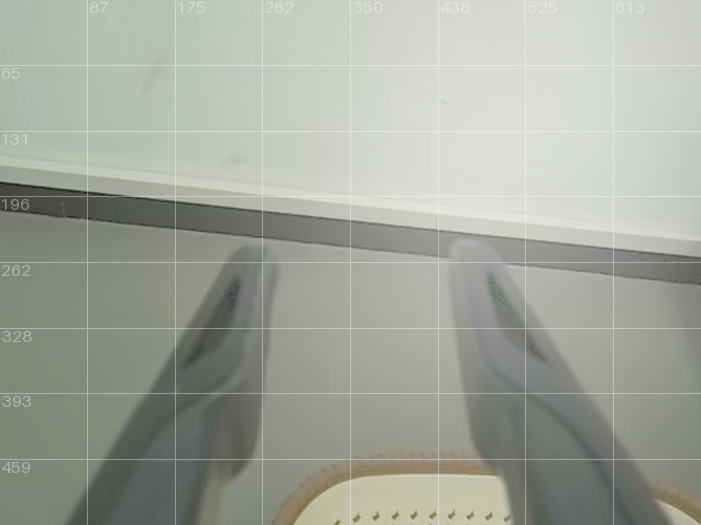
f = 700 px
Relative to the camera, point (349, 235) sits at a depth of 79 centimeters.
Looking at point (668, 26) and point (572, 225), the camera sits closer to point (668, 26).
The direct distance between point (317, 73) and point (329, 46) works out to 3 centimeters.
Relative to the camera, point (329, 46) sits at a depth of 64 centimeters.
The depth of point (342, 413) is 65 centimeters.
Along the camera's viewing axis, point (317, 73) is 66 centimeters out.
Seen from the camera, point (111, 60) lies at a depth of 65 centimeters.
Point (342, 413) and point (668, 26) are 46 centimeters apart.
